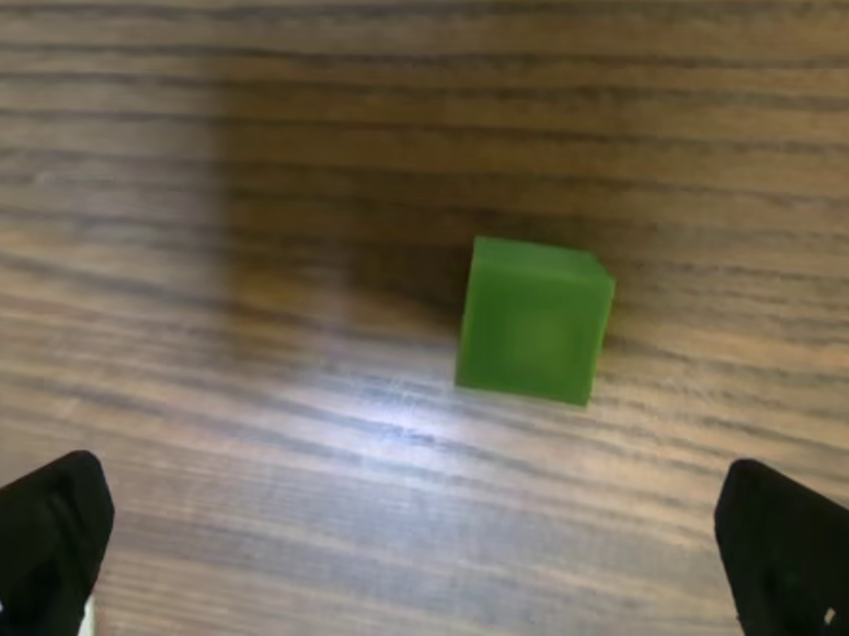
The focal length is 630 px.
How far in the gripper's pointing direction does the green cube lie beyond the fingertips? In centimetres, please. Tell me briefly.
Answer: Something like 3 cm.
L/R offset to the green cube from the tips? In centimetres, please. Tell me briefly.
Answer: Estimate: 2 cm to the right.
